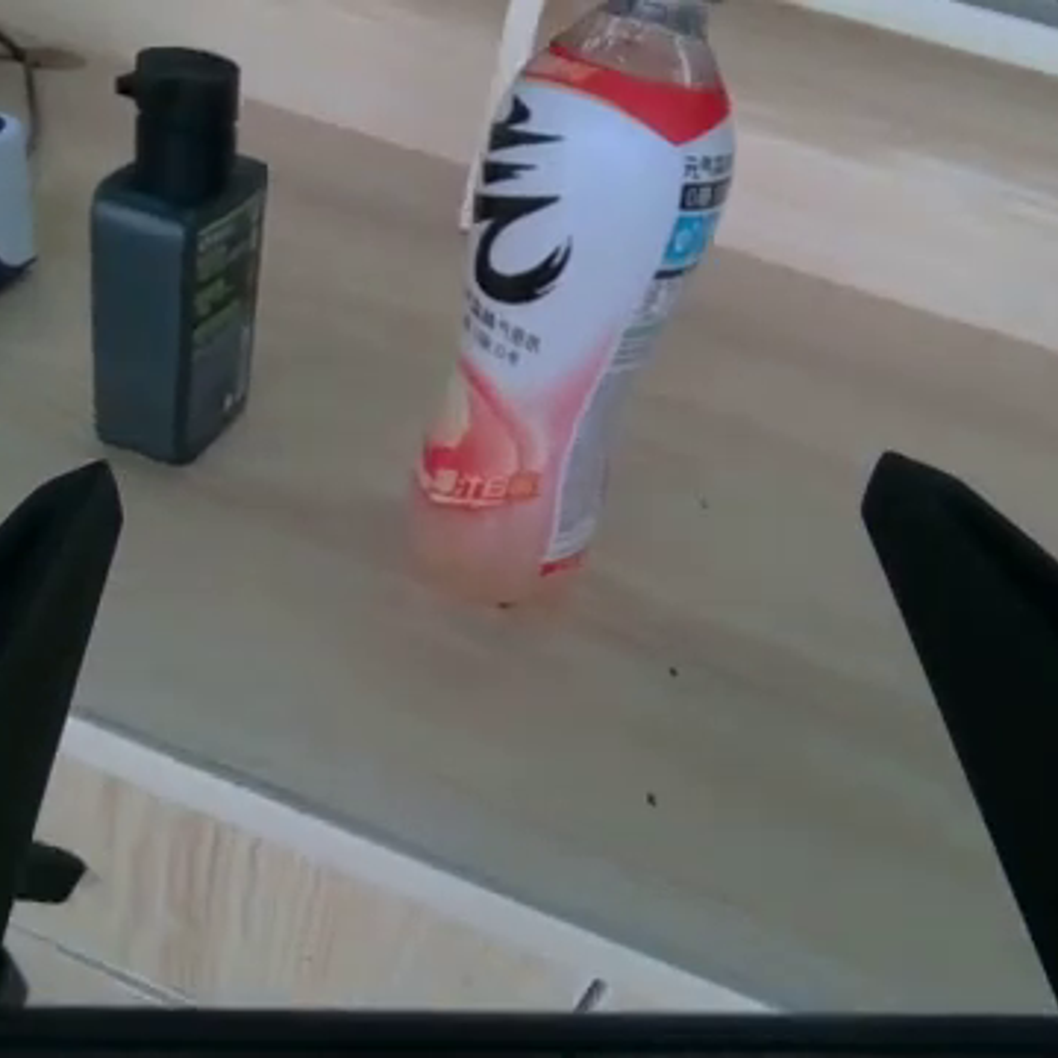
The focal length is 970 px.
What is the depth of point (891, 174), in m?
0.560
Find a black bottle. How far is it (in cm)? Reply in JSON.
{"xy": [180, 204], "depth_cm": 30.6}
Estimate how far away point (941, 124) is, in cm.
53.5
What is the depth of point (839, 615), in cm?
38.2
